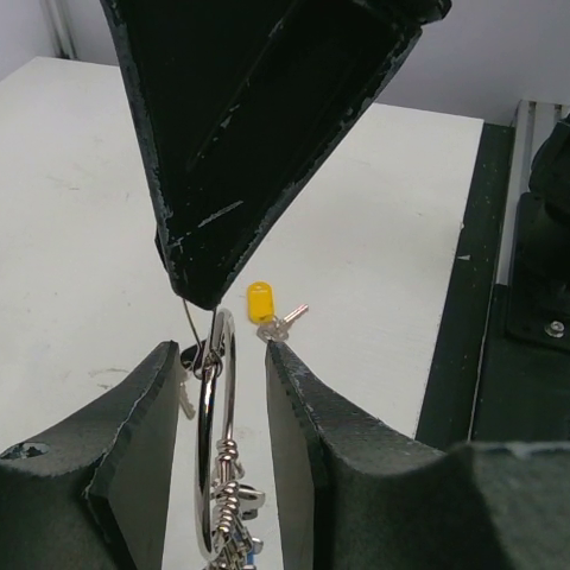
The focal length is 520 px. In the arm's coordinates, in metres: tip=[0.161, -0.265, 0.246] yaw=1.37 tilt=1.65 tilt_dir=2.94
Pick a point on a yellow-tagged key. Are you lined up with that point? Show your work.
Yellow-tagged key: pixel (260, 291)
Going straight down, the gripper lands at: (225, 354)
Gap right in the picture ~ 0.014 m
Gap up in the picture ~ 0.230 m
Picture right, in the arm's axes = (cos(yaw), sin(yaw)) = (cos(1.37), sin(1.37)) = (0.199, 0.980)
Picture up, in the arm's axes = (-sin(yaw), cos(yaw)) = (-0.980, 0.199)
Move = gap right * picture right + gap up * picture up = 0.014 * (0.199, 0.980) + 0.230 * (-0.980, 0.199) = (-0.223, 0.059) m
Target = tip + move = (0.161, -0.265) + (-0.223, 0.059) = (-0.062, -0.206) m
Distance to move = sqrt((-0.223)**2 + 0.059**2) = 0.231 m
Lined up (within 0.02 m)? 0.231 >= 0.02, so no
